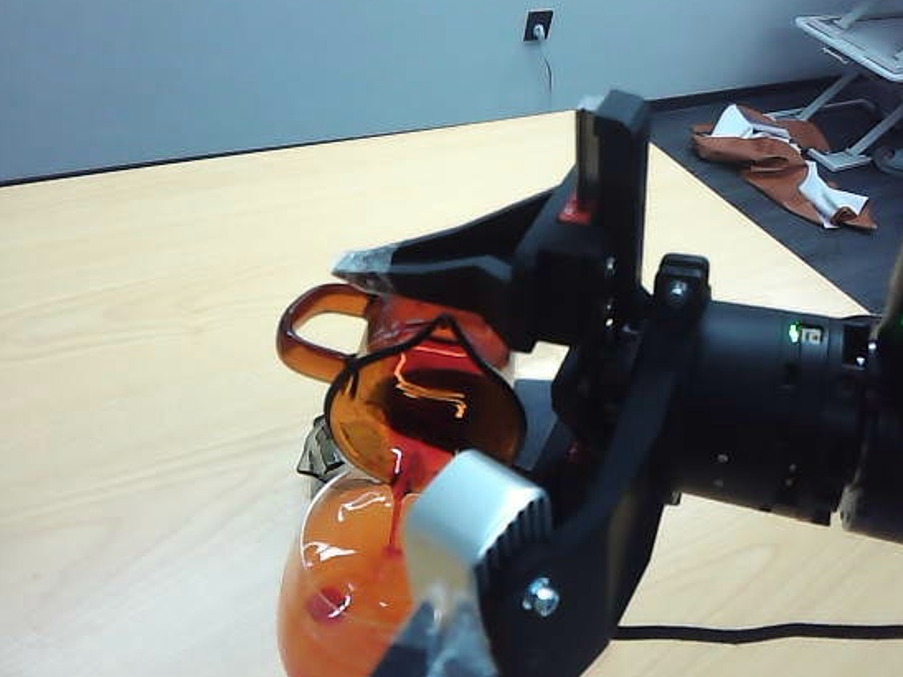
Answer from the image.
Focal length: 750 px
(1) What's the straight-line gap from fingertip to the cup at x=415, y=398 in millimeters? Answer in JSON.
Solution: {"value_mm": 131}
